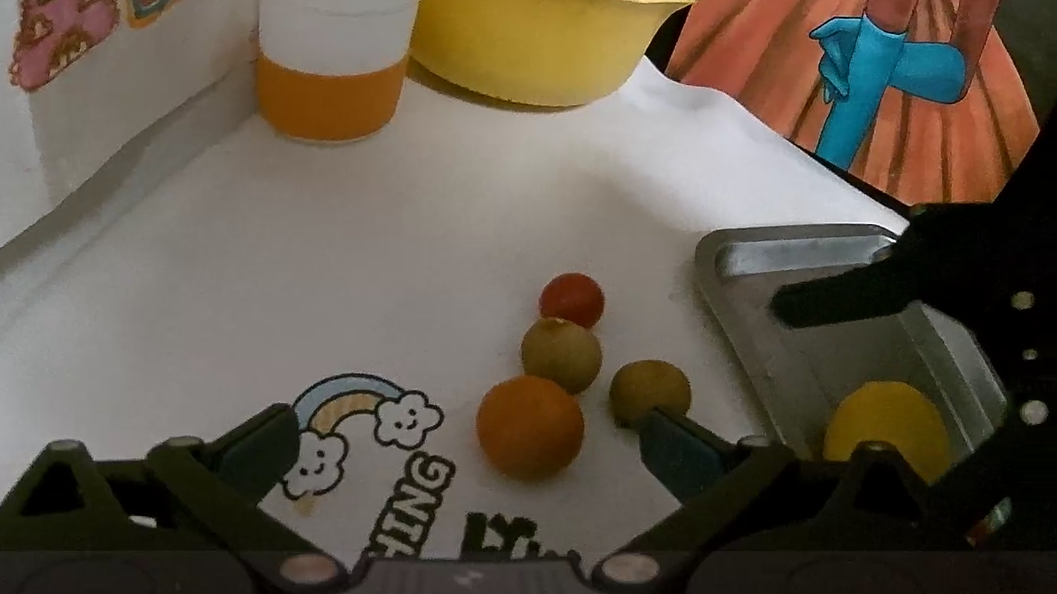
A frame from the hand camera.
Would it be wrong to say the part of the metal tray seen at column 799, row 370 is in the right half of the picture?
No.

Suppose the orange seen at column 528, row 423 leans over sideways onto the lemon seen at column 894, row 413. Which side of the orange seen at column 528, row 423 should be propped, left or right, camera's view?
Right.

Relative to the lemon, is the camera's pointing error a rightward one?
No.

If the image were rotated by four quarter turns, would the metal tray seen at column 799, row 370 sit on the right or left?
Right.

